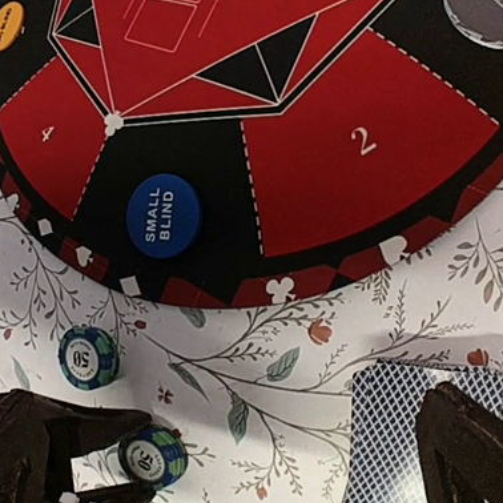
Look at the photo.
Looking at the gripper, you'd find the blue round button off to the left in this shot.
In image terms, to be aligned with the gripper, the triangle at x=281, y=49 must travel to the left.
